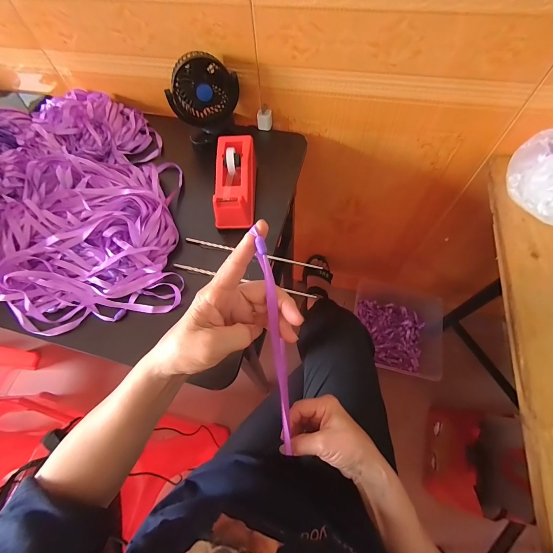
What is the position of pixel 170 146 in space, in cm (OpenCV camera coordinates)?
(-22.1, -27.2, 58.5)

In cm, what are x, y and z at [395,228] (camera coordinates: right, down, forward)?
(33.7, -13.9, 80.9)

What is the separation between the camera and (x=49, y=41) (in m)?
0.55

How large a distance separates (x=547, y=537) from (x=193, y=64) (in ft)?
2.56

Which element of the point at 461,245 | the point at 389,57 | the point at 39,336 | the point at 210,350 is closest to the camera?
the point at 210,350

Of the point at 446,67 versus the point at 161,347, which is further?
the point at 446,67

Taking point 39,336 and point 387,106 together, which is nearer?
point 39,336

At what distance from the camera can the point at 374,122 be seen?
1.801 feet

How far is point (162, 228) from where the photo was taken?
43.9cm

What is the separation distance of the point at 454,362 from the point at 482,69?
1181 mm

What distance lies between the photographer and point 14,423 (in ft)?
3.53

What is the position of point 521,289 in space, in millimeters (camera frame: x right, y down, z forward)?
(359, 18, 419)

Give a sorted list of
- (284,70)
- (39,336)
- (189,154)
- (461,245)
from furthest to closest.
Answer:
(461,245), (189,154), (284,70), (39,336)

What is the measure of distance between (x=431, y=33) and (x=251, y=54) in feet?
0.94

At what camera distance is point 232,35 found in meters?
0.47

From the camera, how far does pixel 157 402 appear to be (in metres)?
0.29

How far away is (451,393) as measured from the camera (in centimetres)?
125.1

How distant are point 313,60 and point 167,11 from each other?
0.845 feet

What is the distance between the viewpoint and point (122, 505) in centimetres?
55.7

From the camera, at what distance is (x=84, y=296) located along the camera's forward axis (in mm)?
422

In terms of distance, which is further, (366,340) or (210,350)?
(366,340)

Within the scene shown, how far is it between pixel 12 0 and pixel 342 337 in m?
0.84

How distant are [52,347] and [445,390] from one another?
171.9 centimetres
